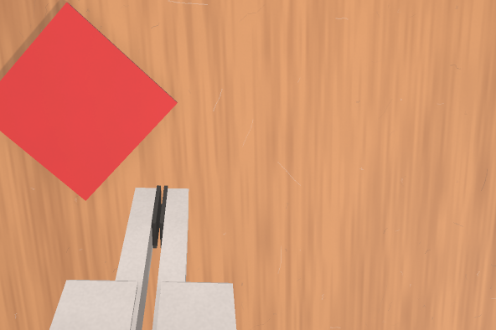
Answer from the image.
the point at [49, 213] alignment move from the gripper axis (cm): 7 left, 7 down
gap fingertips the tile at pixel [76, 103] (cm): 9
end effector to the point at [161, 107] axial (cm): 8
